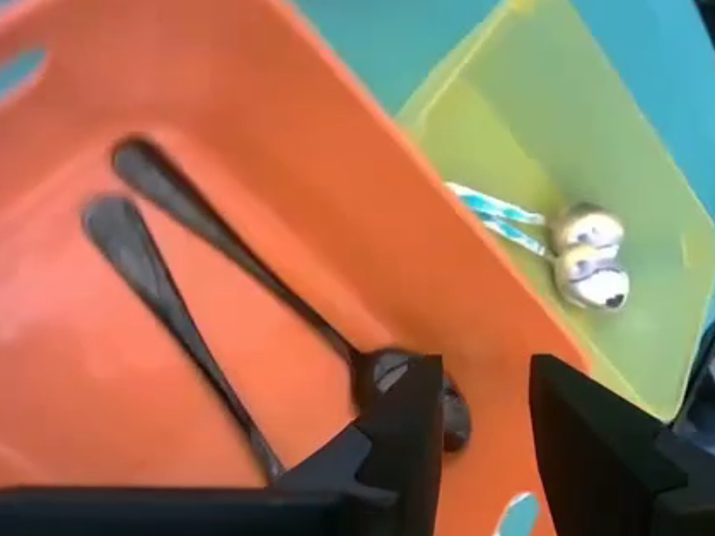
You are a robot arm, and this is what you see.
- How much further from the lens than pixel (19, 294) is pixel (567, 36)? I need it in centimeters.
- 5.4 centimeters.
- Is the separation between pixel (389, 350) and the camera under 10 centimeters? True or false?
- False.
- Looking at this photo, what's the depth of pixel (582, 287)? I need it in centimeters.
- 29.3 centimeters.
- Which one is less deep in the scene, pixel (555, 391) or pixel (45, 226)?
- Pixel (555, 391).
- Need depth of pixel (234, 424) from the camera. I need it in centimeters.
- 21.0 centimeters.
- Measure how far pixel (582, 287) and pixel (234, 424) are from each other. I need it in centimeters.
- 19.5 centimeters.
